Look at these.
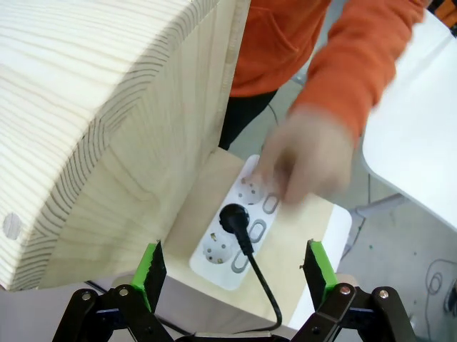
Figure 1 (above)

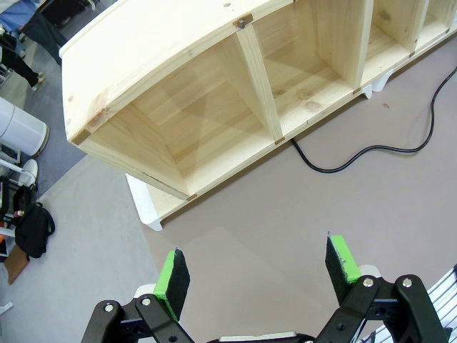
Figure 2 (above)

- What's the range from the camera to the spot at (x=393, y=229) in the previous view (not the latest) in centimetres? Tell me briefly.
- Depth: 138.2 cm.
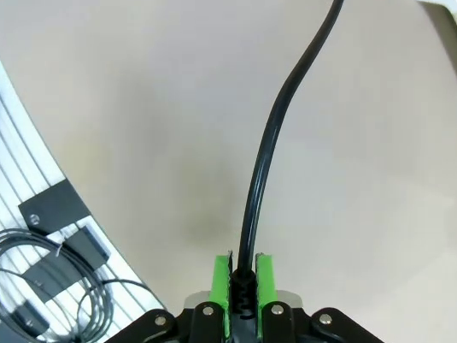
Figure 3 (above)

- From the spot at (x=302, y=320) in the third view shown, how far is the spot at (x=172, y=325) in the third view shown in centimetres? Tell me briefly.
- Around 4.6 cm.
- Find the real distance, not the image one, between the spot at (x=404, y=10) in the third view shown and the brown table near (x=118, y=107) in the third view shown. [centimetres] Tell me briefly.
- Approximately 29.3 cm.
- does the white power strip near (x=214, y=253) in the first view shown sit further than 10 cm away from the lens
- Yes
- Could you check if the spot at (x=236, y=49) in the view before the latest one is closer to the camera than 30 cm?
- Yes
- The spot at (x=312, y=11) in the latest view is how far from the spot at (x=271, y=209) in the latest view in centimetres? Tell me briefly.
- They're about 18.3 cm apart.
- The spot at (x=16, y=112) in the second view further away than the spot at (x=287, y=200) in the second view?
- Yes
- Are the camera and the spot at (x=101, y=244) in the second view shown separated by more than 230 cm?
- No
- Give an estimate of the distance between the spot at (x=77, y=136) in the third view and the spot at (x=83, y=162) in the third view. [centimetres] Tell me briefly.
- roughly 2.3 cm
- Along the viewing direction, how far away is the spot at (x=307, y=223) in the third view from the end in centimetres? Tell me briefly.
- It's 36.9 cm away.
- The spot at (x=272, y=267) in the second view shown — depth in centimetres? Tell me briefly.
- It's about 45.2 cm away.
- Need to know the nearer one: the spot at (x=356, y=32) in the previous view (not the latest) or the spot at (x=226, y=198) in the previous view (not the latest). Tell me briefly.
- That would be the spot at (x=356, y=32) in the previous view (not the latest).
